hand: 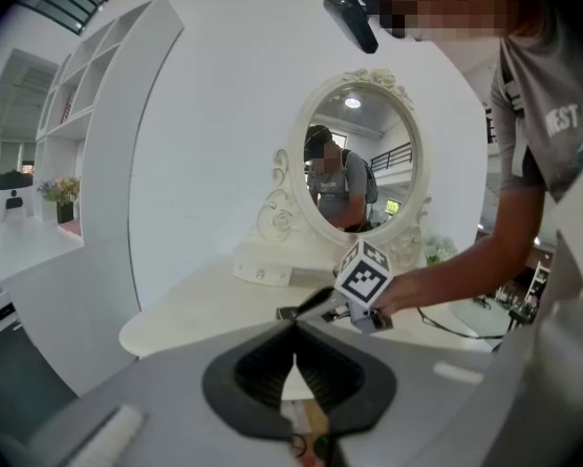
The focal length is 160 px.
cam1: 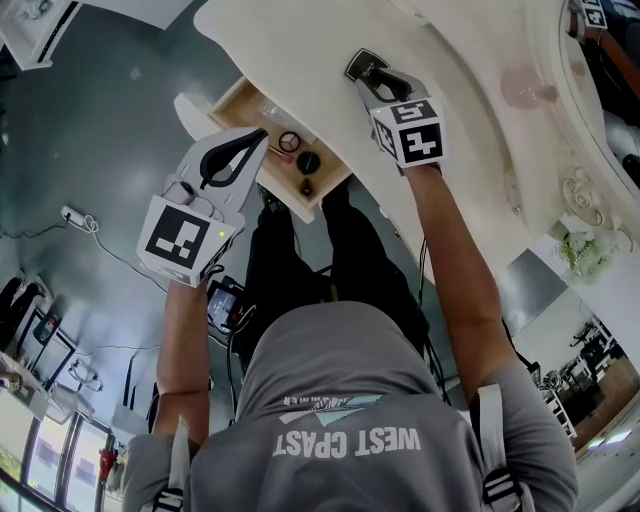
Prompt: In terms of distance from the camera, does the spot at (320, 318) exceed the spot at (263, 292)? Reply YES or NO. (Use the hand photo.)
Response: NO

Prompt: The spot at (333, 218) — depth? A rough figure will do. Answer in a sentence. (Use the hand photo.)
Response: Judging by eye, the spot at (333, 218) is 57 cm from the camera.

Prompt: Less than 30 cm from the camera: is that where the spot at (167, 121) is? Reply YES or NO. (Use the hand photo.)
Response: NO

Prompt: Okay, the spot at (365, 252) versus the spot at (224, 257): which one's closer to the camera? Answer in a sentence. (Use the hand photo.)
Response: When the spot at (365, 252) and the spot at (224, 257) are compared by distance to the camera, the closer is the spot at (365, 252).

